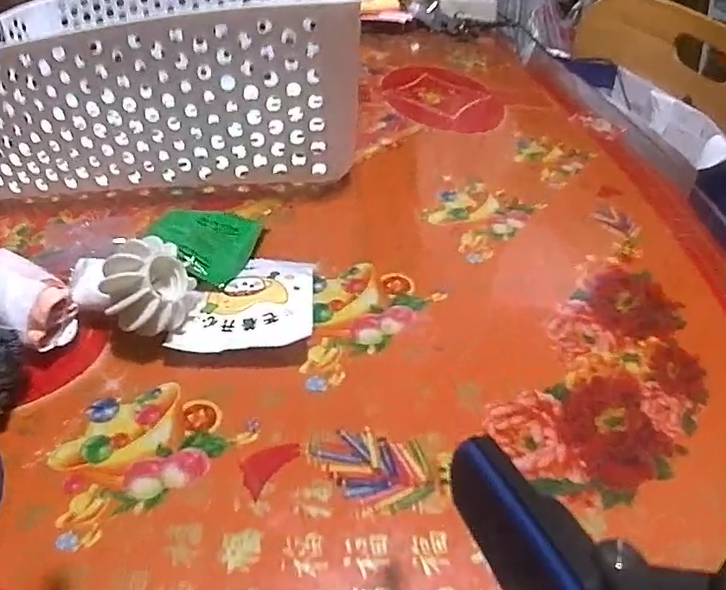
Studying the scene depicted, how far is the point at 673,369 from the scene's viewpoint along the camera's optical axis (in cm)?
23.3

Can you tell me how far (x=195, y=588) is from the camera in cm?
15.1

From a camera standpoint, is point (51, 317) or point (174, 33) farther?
point (174, 33)

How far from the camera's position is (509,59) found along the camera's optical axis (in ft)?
1.885

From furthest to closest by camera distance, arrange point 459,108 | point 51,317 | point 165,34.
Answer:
point 459,108 → point 165,34 → point 51,317

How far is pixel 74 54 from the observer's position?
23.3 cm

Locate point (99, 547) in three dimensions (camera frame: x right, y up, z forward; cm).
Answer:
(-8.8, -9.2, 15.6)

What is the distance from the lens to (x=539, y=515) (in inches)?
3.35

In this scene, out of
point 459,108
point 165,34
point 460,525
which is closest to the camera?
point 460,525

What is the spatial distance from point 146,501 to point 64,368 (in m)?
0.084

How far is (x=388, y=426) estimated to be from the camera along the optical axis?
20.7cm

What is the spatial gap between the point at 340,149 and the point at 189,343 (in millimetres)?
153

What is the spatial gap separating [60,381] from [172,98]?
0.165m

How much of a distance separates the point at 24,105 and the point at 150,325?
0.553 ft

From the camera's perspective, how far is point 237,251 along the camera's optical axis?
0.882 feet

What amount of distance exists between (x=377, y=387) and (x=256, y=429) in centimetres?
5.3

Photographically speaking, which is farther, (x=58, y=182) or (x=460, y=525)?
(x=58, y=182)

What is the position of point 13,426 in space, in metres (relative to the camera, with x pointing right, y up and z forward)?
(-0.147, -0.059, 0.187)

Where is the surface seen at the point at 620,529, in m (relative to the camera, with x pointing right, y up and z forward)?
(0.104, -0.087, 0.174)

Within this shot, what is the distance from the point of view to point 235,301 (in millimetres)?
237

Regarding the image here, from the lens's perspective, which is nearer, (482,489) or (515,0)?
(482,489)

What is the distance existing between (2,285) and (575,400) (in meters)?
0.271

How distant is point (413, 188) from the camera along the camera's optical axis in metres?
0.340
